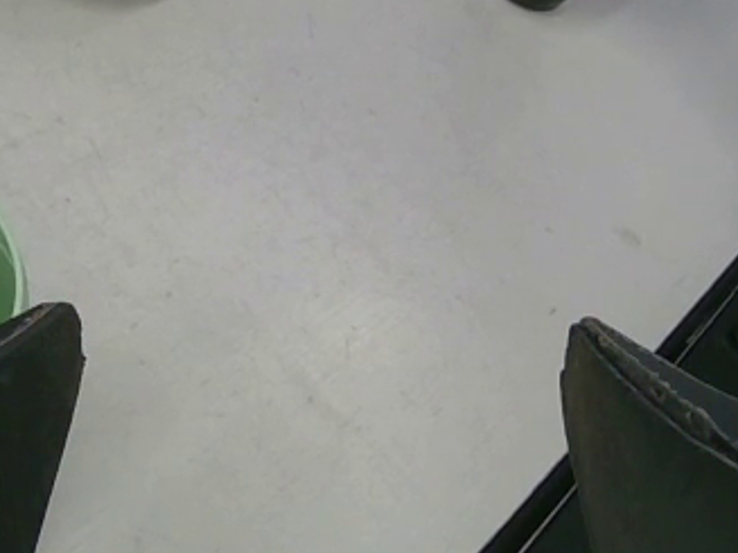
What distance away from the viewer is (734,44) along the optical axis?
2.306 feet

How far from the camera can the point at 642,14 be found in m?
0.688

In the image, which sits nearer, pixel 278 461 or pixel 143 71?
pixel 278 461

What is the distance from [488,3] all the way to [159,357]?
370 millimetres

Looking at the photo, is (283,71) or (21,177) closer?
(21,177)

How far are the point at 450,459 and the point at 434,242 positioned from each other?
0.128 meters

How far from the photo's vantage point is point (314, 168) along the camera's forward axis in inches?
20.28

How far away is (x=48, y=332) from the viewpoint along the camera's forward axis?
13.4cm

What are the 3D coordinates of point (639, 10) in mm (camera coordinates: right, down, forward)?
(212, -209, 689)

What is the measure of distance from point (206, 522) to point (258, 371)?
0.256 feet

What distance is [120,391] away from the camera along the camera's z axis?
1.359ft

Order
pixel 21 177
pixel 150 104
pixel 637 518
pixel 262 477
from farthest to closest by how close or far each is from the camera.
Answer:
pixel 150 104
pixel 21 177
pixel 262 477
pixel 637 518

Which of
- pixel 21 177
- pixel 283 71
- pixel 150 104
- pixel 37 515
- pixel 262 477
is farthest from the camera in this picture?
pixel 283 71

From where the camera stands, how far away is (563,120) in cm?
59.8

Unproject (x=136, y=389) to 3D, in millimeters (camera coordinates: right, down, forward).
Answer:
(-109, 53, 416)

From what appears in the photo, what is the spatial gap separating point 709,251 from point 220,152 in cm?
31.7

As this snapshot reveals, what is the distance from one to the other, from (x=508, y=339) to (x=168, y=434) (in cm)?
19.2

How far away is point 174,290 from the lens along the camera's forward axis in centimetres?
44.8

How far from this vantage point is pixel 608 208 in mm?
567

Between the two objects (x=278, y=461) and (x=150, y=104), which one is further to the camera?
(x=150, y=104)

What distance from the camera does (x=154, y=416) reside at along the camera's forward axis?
0.413 metres

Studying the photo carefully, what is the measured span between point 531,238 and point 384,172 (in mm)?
96

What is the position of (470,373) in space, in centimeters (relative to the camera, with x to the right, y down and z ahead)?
(5.3, 5.1, 47.5)
